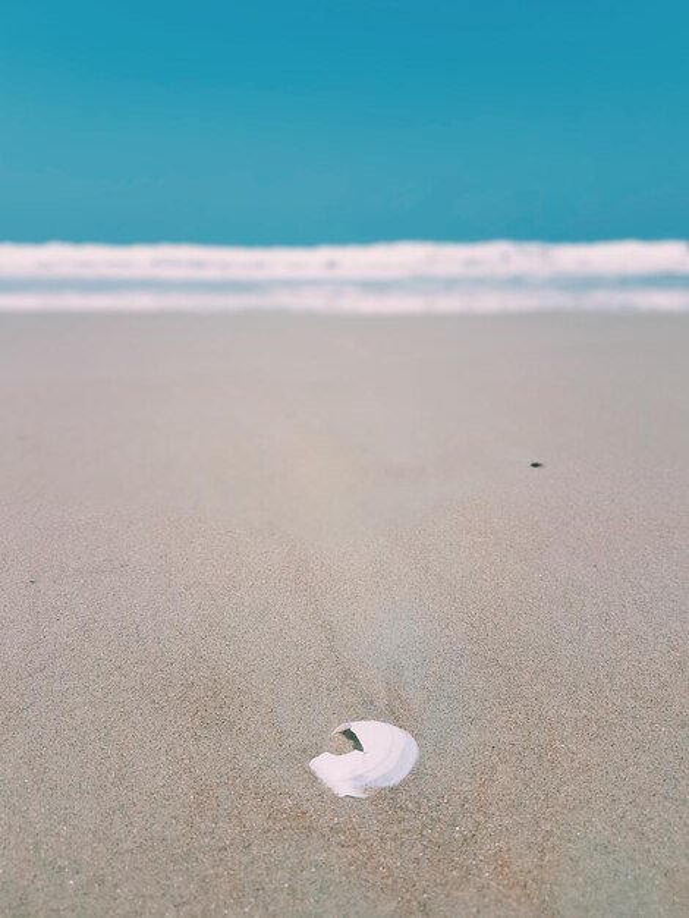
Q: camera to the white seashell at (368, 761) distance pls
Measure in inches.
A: Approximately 26.2 inches
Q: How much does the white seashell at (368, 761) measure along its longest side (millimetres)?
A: Approximately 55 millimetres
